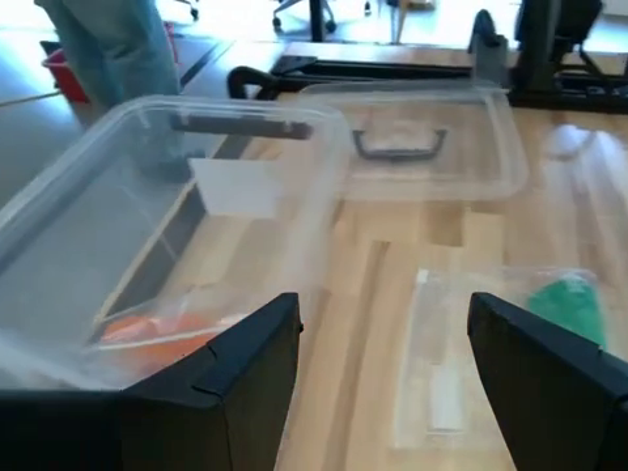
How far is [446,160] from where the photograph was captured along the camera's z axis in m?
0.507

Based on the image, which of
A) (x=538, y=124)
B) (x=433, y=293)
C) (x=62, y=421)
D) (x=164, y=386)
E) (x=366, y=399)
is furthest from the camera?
(x=538, y=124)

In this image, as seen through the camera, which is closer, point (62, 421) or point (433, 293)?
point (62, 421)

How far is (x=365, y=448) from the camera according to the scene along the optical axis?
11.52 inches

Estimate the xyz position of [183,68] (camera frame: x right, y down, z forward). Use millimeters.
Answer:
(-752, -967, 2492)

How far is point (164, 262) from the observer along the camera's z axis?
1.344 feet

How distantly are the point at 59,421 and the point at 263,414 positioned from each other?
45mm

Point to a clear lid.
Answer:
(428,138)

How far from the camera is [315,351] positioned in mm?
348

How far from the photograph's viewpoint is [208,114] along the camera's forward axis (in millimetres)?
329

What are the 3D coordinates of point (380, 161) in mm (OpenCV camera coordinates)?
(81, -91, 517)

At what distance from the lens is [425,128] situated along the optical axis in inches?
22.00

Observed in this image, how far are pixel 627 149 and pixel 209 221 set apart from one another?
1.638 ft

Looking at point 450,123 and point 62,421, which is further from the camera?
point 450,123

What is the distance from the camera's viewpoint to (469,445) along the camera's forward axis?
28.6 centimetres

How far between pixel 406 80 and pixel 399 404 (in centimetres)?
49.6

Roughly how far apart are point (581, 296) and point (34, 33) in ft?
12.518

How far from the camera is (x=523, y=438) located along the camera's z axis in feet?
0.249
